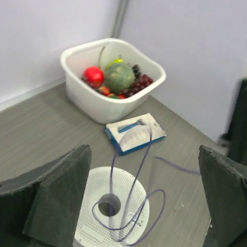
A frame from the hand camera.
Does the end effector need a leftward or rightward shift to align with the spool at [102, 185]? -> Left
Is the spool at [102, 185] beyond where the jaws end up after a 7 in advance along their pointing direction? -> No
